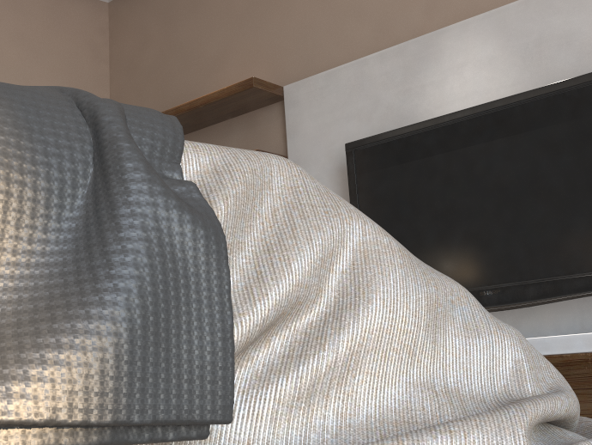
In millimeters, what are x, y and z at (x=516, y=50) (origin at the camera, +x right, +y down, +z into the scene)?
(796, -620, 2657)

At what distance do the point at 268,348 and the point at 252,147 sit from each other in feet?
9.93

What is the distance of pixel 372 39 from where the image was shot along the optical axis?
3.14 m

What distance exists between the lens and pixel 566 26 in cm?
254

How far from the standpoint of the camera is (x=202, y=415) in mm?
467

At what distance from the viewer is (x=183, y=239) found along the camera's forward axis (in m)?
0.50

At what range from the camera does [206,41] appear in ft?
12.6

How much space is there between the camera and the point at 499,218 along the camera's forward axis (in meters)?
2.50

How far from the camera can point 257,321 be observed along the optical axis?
53 centimetres

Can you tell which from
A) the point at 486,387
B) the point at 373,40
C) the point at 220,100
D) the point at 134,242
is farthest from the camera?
the point at 220,100

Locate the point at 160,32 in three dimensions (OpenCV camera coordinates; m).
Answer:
(-0.73, -1.03, 4.09)

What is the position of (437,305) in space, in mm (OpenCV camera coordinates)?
(119, 70, 631)

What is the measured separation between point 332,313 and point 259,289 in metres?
0.07

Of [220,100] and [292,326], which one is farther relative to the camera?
[220,100]

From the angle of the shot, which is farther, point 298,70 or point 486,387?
point 298,70

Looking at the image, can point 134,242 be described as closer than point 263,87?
Yes

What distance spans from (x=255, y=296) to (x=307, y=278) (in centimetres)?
5

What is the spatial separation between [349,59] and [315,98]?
0.22 meters

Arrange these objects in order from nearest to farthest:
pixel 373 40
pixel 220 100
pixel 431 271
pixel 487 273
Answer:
pixel 431 271 < pixel 487 273 < pixel 373 40 < pixel 220 100

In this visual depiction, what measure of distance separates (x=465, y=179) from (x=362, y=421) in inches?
83.8

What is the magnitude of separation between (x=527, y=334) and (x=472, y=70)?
986 mm

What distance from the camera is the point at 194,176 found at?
598 mm

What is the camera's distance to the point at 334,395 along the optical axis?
0.56m
